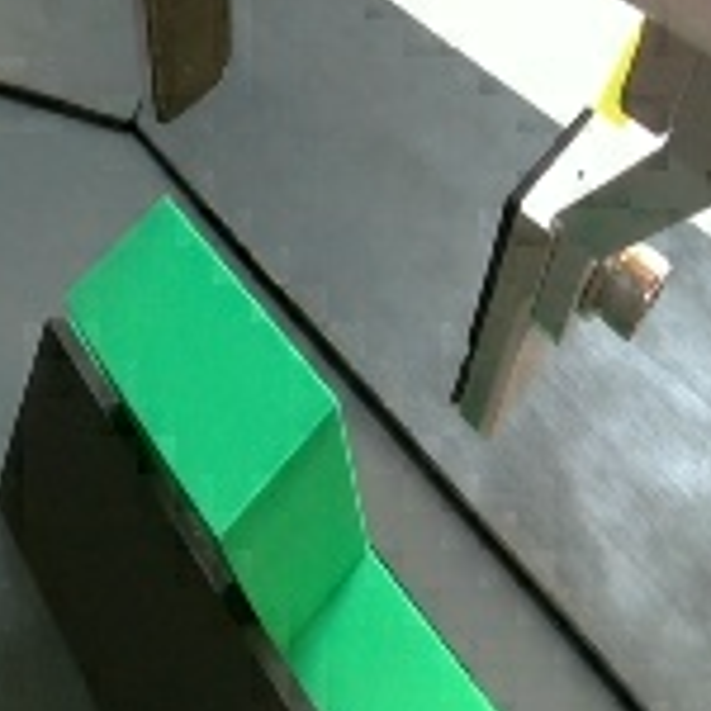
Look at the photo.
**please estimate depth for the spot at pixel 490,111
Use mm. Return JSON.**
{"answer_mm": 498}

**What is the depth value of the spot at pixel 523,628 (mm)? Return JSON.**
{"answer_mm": 342}

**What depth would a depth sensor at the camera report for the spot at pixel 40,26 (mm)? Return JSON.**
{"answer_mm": 465}

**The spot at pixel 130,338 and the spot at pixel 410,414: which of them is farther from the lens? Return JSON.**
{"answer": "spot at pixel 410,414"}

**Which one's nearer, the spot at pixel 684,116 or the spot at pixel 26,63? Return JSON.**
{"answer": "spot at pixel 684,116"}

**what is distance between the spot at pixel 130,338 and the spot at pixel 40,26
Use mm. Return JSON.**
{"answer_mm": 384}

